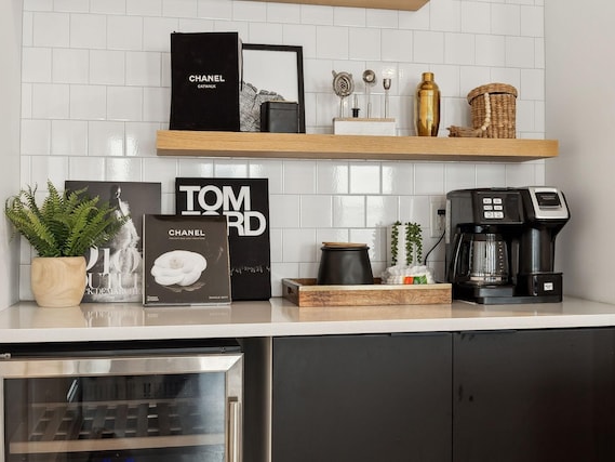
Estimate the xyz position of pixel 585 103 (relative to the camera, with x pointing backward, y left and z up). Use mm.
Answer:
(-2526, -929, 427)

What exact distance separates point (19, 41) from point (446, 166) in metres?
1.53

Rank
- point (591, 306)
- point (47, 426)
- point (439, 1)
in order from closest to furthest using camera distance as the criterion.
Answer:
1. point (47, 426)
2. point (591, 306)
3. point (439, 1)

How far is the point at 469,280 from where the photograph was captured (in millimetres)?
2490

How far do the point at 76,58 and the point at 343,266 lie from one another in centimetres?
114

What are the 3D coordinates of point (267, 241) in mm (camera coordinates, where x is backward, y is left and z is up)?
(-2622, 138, -37)

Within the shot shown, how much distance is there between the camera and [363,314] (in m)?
2.16

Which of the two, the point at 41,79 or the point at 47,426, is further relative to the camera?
the point at 41,79

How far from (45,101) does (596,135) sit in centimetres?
182

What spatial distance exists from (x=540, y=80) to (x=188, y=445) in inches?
72.2

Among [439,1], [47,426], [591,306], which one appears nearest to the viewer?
[47,426]

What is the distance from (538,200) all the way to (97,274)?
1.46 metres

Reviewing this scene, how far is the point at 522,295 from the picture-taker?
2.45 meters

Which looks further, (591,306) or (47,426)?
(591,306)

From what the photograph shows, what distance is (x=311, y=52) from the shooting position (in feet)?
8.88

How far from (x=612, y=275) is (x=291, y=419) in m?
1.13

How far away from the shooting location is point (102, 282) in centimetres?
251

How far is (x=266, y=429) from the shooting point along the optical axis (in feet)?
7.08

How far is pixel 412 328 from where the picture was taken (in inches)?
79.9

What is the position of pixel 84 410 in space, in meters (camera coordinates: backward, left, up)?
(-1.95, 0.57, -0.46)

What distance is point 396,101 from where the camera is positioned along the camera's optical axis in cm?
275

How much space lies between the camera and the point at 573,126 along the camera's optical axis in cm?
261

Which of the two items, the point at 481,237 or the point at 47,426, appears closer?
the point at 47,426
